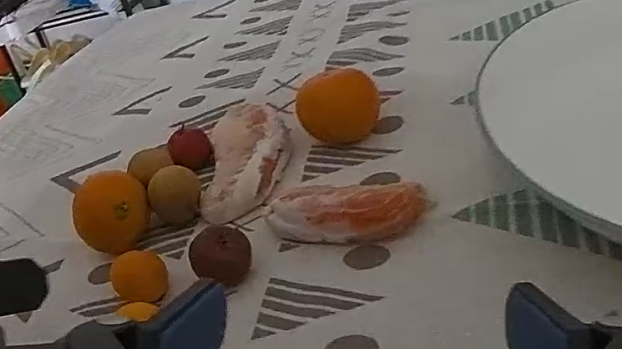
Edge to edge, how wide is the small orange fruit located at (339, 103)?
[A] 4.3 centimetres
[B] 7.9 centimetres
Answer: [A] 4.3 centimetres
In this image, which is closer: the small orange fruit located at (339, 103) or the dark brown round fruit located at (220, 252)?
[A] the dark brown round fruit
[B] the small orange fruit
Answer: [A] the dark brown round fruit
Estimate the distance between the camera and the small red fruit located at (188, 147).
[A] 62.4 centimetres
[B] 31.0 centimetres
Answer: [B] 31.0 centimetres
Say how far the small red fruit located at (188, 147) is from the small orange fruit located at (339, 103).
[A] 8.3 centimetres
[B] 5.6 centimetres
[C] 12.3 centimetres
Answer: [A] 8.3 centimetres
